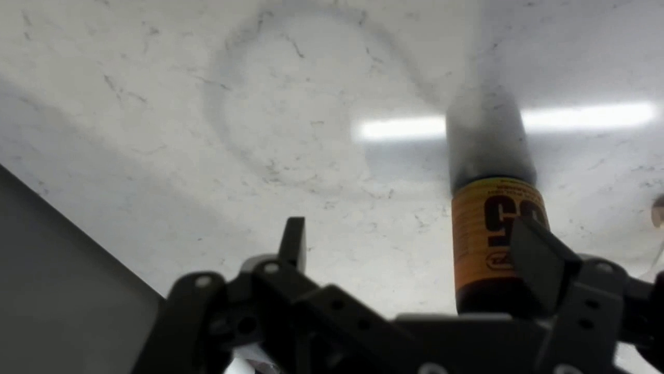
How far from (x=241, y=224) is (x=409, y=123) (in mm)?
162

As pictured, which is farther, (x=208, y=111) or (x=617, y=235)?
(x=617, y=235)

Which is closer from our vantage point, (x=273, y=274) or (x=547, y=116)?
(x=273, y=274)

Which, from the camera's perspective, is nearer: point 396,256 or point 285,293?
point 285,293

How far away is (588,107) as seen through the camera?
0.575 feet

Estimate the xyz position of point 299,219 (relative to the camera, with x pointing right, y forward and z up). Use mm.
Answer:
(-14, 152, -13)

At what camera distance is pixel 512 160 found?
207 mm

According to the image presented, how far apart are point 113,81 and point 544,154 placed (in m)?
0.232

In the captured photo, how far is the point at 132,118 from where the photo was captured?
0.224 metres

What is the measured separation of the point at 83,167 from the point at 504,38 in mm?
276

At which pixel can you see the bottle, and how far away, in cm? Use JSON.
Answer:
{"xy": [480, 244], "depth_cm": 19.1}

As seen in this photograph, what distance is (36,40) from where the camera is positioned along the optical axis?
190mm

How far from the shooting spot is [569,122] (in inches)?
7.19

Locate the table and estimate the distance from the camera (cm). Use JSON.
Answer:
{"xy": [156, 119], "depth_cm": 22.3}

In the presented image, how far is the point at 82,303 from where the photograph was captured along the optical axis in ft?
1.191

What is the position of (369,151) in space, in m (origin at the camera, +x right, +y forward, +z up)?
(0.020, 0.218, 0.021)

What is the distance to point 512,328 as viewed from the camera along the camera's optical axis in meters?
0.092

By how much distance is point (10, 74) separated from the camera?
21.1cm

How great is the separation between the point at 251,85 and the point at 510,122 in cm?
13.1
